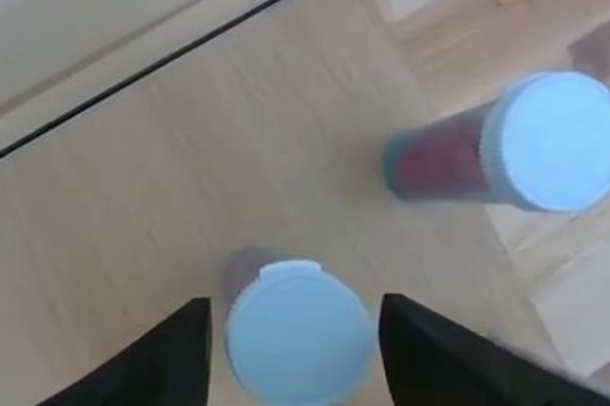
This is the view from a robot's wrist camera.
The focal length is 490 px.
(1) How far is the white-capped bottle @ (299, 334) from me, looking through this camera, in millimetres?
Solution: 90 mm
